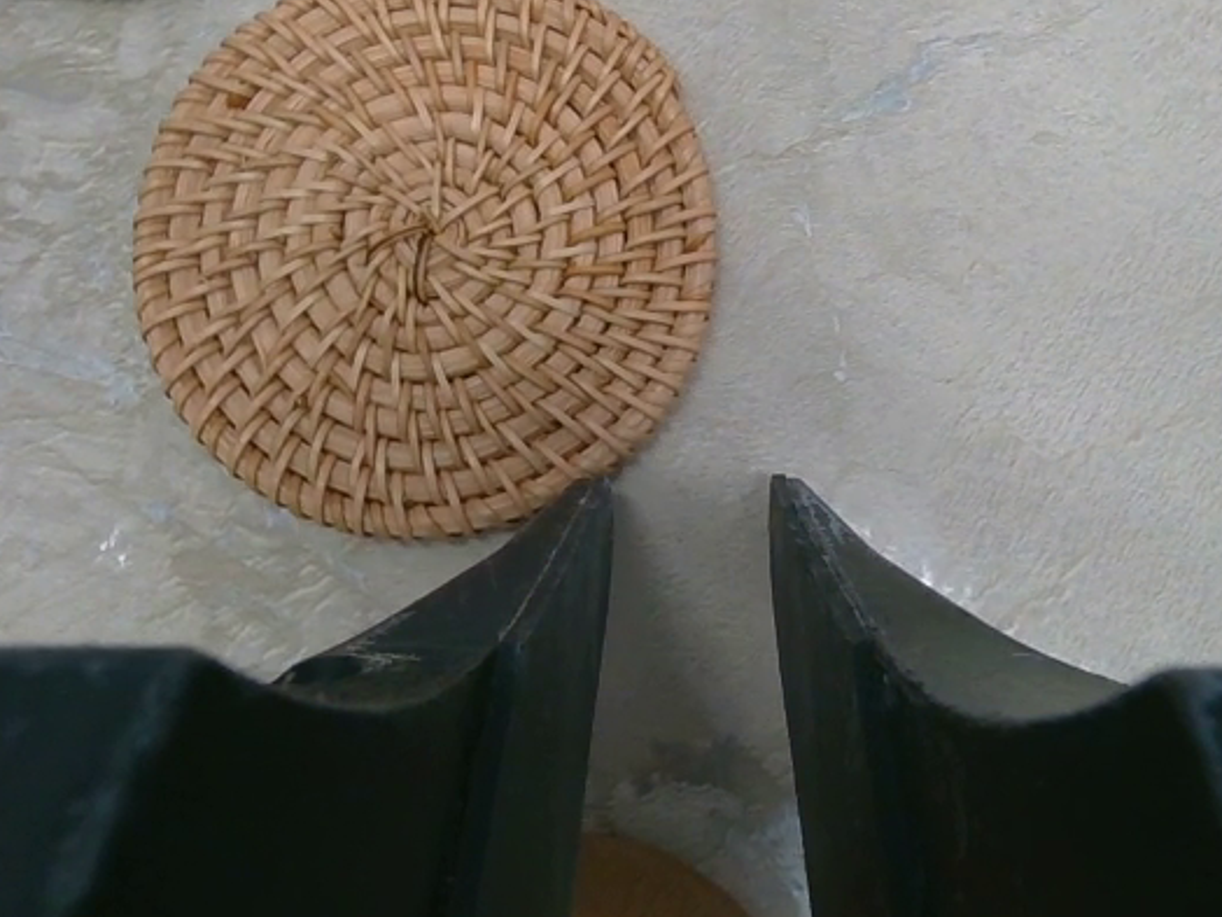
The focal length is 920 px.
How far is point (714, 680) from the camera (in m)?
0.15
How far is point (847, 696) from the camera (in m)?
0.07
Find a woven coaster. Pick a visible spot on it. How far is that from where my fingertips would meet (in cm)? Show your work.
Where the fingertips would meet: pixel (683, 498), depth ≈ 14.9 cm
Woven coaster: pixel (427, 215), depth ≈ 15.2 cm
Forward = object depth − fingertip depth = 15.2 − 14.9 = 0.3 cm
Right of the fingertips ≈ -4.2 cm
Down from the fingertips ≈ -4.6 cm
Straight-line distance = √(forward² + right² + down²) = √(0.3² + (-4.2)² + (-4.6)²) = 6.2 cm
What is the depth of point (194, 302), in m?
0.15
